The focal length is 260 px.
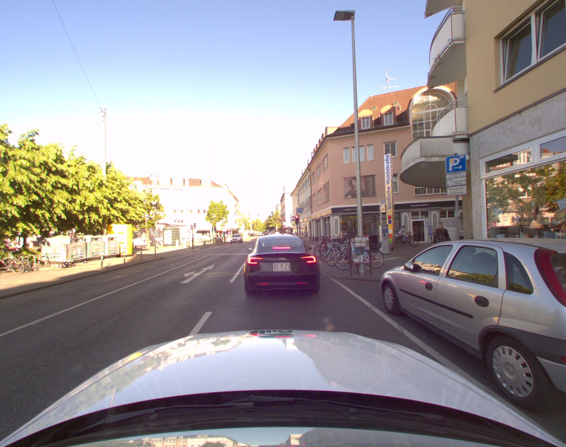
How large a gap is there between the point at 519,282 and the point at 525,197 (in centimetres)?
830

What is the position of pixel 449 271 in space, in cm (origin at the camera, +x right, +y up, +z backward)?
(223, -64, -367)

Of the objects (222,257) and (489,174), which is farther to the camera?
(222,257)

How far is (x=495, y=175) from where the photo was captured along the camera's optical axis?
8100mm

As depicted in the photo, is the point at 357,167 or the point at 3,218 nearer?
the point at 357,167

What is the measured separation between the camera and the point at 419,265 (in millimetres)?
4079

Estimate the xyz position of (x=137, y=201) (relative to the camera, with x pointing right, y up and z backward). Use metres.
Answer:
(-12.11, 1.79, -21.11)

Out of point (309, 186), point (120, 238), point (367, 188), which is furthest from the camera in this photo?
point (309, 186)

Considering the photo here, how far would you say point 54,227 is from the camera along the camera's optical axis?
46.2 feet

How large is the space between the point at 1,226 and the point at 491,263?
1778 cm

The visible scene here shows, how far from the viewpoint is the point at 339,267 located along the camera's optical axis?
401 inches

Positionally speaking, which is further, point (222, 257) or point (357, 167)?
point (222, 257)

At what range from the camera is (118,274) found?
1080cm

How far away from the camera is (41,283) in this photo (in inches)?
354

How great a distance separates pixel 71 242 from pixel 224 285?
11779mm

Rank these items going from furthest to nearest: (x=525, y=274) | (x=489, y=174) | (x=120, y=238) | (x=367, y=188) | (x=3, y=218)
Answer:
(x=367, y=188) → (x=120, y=238) → (x=3, y=218) → (x=489, y=174) → (x=525, y=274)

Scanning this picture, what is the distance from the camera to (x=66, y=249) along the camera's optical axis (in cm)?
1348

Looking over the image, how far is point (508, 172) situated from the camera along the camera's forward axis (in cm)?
767

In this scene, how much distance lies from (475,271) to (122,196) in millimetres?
22850

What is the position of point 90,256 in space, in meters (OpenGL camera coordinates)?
(-11.76, -1.99, -15.20)

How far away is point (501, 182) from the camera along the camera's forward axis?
28.6 feet

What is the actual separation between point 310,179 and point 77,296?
35.8 metres

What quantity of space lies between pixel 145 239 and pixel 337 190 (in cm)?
2567
